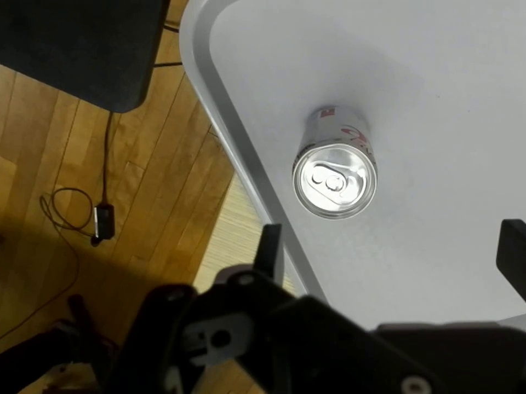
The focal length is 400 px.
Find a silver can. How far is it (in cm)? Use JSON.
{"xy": [335, 171], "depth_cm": 25.4}
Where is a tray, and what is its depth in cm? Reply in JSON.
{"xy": [472, 77], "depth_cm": 32.5}
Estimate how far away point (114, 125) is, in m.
1.145
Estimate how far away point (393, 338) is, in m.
0.090
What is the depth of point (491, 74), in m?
0.323
